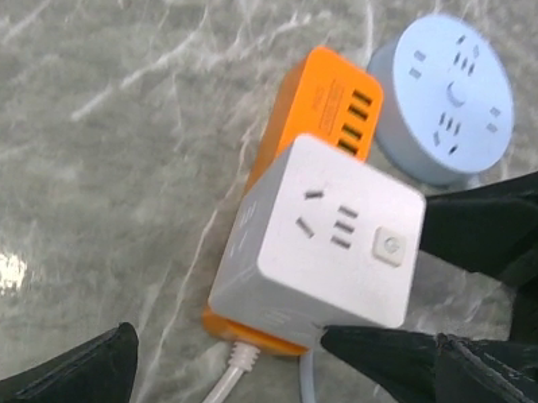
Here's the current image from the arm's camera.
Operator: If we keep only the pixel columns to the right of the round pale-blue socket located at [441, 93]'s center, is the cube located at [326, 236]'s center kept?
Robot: no
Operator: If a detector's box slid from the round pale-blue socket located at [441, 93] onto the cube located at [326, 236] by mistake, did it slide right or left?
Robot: left
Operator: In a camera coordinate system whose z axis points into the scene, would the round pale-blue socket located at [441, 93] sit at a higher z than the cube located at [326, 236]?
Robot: yes
